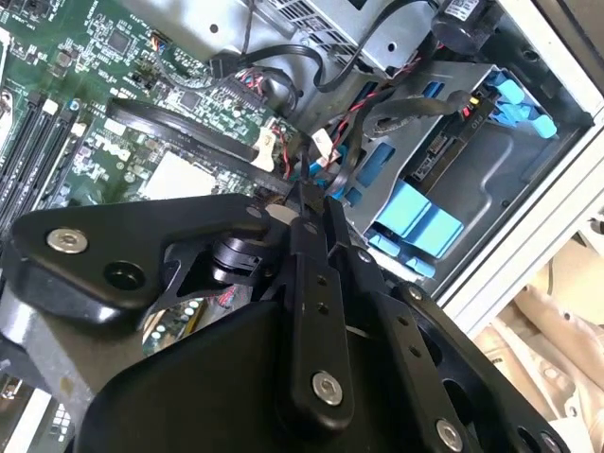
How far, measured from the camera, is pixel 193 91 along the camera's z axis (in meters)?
0.280

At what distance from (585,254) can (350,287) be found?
1.110 m

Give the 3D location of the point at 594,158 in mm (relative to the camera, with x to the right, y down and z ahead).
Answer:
(339, -79, 431)

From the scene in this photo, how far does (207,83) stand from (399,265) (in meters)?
0.193

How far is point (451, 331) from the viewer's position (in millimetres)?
104

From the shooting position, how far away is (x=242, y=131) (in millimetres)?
302

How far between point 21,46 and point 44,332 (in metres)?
0.269

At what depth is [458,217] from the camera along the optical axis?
0.251 metres

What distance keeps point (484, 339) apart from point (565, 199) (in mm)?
323

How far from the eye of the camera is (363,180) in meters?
0.238

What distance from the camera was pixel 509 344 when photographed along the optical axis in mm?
641

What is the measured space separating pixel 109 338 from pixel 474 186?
9.66 inches

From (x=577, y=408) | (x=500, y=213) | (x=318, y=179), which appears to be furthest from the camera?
(x=577, y=408)

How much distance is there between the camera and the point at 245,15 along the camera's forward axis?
27.8cm

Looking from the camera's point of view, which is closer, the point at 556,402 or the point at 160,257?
the point at 160,257

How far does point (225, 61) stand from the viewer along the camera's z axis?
10.03 inches

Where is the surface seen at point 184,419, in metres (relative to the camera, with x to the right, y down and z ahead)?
(-0.018, 0.029, 0.056)

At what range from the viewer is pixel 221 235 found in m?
0.100

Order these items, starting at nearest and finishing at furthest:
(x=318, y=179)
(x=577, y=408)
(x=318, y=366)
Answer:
1. (x=318, y=366)
2. (x=318, y=179)
3. (x=577, y=408)

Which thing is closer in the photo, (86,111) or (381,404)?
(381,404)

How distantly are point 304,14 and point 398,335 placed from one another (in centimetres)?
21.8

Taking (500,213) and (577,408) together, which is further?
(577,408)

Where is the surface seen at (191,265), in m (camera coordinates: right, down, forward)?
(-0.030, 0.010, 0.100)
